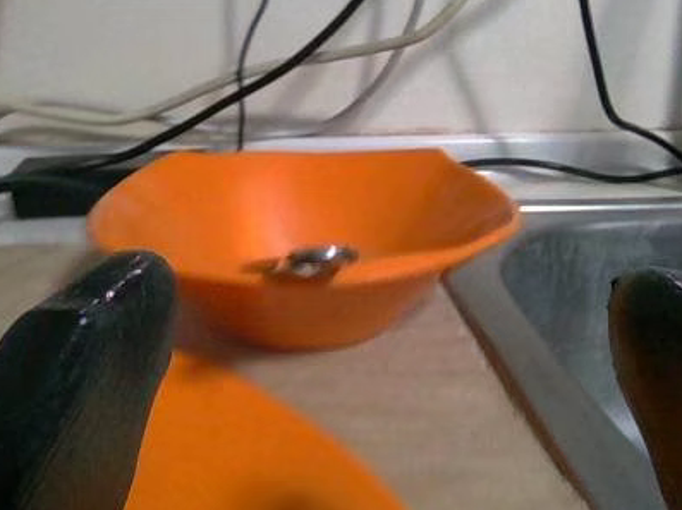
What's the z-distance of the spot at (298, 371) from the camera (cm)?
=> Roughly 27.6 centimetres.
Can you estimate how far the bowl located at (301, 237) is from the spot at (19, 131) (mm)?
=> Best guess: 252 millimetres.
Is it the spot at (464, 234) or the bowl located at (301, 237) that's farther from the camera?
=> The farther one is the bowl located at (301, 237).
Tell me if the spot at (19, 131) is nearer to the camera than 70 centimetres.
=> Yes.
